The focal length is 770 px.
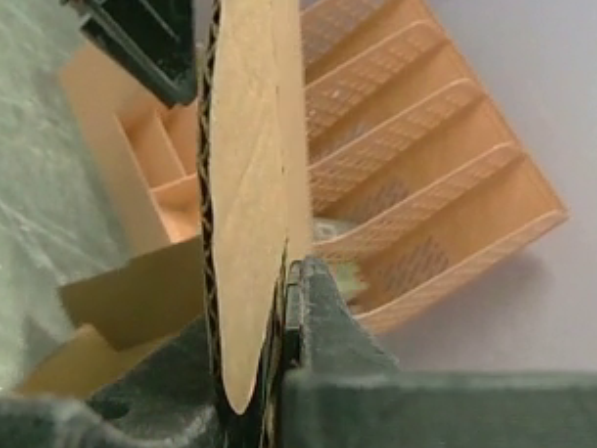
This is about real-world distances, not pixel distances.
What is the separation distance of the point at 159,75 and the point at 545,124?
0.568 metres

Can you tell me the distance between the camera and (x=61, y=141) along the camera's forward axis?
0.672 m

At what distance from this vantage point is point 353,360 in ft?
0.298

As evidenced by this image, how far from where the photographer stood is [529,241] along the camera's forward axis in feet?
2.518

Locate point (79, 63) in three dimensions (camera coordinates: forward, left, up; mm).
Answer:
(705, 201, 148)

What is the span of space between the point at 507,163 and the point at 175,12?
0.477 meters

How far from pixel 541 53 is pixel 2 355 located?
0.692 meters

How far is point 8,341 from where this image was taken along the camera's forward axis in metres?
0.508

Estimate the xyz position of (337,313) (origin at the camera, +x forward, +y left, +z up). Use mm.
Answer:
(109, -6, -12)

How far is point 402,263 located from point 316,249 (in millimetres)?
154

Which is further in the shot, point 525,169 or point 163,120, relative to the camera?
point 525,169

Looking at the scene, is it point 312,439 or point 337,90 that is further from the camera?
point 337,90

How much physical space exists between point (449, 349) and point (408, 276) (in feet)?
0.311

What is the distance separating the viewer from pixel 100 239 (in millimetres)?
637

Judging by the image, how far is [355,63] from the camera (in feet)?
2.666

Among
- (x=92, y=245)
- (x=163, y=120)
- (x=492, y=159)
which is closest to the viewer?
(x=92, y=245)

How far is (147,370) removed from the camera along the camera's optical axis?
90 millimetres

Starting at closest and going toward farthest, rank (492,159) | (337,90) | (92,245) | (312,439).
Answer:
(312,439)
(92,245)
(492,159)
(337,90)

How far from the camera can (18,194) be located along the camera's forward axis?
593 millimetres

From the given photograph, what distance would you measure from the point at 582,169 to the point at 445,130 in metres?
0.154

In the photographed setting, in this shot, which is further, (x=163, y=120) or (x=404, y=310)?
(x=404, y=310)

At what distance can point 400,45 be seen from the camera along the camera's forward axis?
82.4cm

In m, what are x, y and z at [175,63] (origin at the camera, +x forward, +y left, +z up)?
(0.438, 0.070, 0.092)
